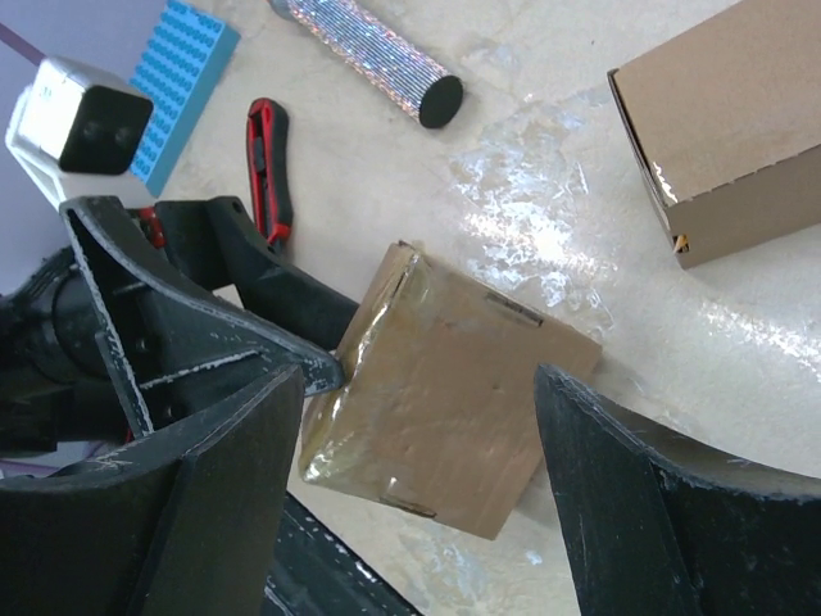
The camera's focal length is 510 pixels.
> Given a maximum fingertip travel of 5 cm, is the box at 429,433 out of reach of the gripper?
Yes
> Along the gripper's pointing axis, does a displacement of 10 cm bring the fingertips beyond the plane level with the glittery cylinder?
No
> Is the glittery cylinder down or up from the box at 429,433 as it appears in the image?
up
